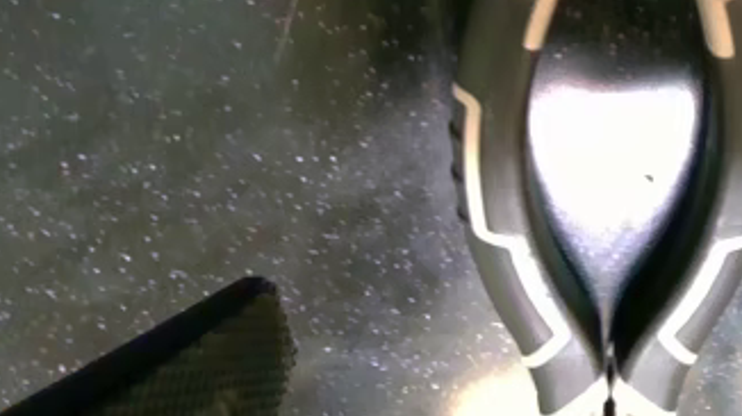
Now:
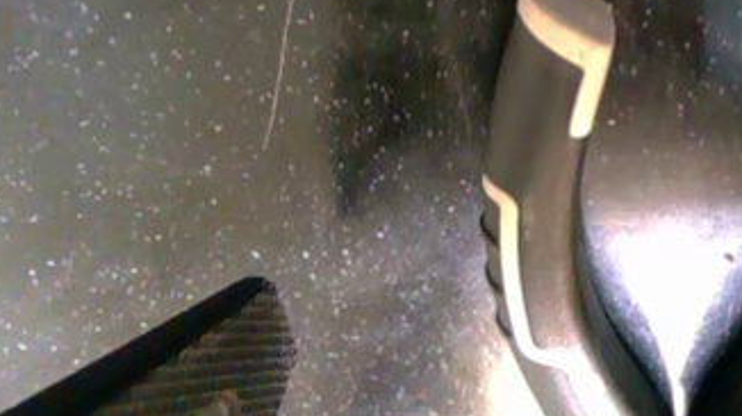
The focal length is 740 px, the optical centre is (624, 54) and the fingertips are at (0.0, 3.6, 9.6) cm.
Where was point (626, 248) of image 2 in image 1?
[565, 166]
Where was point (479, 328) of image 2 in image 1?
[440, 233]
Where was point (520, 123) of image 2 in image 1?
[485, 40]
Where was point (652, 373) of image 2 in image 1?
[582, 279]
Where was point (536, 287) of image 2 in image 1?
[491, 178]
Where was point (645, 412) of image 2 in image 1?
[575, 307]
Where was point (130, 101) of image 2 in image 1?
[168, 17]
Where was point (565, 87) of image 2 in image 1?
[523, 9]
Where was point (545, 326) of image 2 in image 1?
[497, 212]
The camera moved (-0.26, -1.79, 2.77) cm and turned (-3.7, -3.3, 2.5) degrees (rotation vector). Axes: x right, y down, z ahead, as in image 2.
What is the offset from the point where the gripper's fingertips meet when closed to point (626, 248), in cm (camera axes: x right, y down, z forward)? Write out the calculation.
In image 1: (565, 166)
Lens distortion: small
With the camera's turn undone = (565, 166) rotated by (3.7, 3.3, -2.5) degrees = (612, 119)
Shift in y = 119 - 248 = -129 px
Pixels from centre = 119 - 54 = 65 px
Depth = (focal length * move down - pixels from centre * move ahead) / shift = (740 * (-1.79) - 65 * 2.77) / (-129) = (-1324.6 - 180.05) / (-129) = -1504.65 / (-129) = 11.7 cm
Right of the camera = (x - centre x) * depth / focal length = (626 - 624) * 11.7 / 740 = 0.0 cm
Down from the camera = (y - centre y) * depth / focal length = (248 - 54) * 11.7 / 740 = 3.1 cm
From the fingertips = (right, down, depth) - fingertips = (0.0, 3.1, 11.7) - (0.0, 3.6, 9.6) = (0.0, -0.5, 2.1) cm
Between the fingers? no
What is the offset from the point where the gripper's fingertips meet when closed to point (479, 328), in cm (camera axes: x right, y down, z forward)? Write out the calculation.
In image 1: (440, 233)
Lens distortion: small
With the camera's turn undone = (440, 233) rotated by (3.7, 3.3, -2.5) degrees = (494, 188)
Shift in y = 188 - 328 = -140 px
Pixels from centre = 188 - 54 = 134 px
Depth = (focal length * move down - pixels from centre * move ahead) / shift = (740 * (-1.79) - 134 * 2.77) / (-140) = (-1324.6 - 371.18) / (-140) = -1695.78 / (-140) = 12.1 cm
Right of the camera = (x - centre x) * depth / focal length = (479 - 624) * 12.1 / 740 = -2.4 cm
Down from the camera = (y - centre y) * depth / focal length = (328 - 54) * 12.1 / 740 = 4.5 cm
From the fingertips = (right, down, depth) - fingertips = (-2.4, 4.5, 12.1) - (0.0, 3.6, 9.6) = (-2.4, 0.9, 2.5) cm
Between the fingers? no
